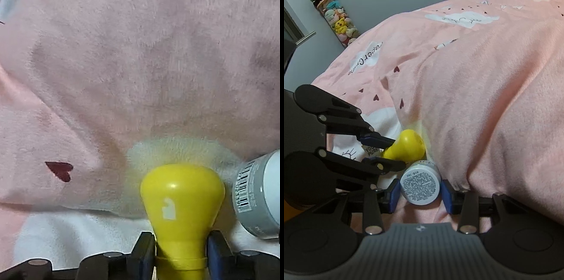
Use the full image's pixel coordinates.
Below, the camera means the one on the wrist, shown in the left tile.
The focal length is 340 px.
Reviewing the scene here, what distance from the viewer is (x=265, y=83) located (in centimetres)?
13.1

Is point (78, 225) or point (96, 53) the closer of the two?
point (96, 53)

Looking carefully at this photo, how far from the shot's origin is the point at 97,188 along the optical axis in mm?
163

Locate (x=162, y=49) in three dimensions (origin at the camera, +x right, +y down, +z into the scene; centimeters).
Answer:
(0.9, -3.8, 14.1)

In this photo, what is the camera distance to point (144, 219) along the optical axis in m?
0.172

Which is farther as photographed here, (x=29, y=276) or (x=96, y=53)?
(x=96, y=53)

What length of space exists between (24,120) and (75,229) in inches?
2.43

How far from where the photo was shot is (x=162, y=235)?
0.445ft

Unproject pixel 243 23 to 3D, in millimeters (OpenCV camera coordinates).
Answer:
(40, -47, 127)

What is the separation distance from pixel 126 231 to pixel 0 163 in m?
0.074

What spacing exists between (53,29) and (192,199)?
0.329 ft

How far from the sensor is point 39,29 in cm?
15.7

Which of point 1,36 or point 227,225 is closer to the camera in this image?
point 227,225

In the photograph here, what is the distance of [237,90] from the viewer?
137mm

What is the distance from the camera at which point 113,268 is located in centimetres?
10.3

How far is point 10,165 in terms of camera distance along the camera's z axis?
166mm

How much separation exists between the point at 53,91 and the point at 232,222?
4.19 inches
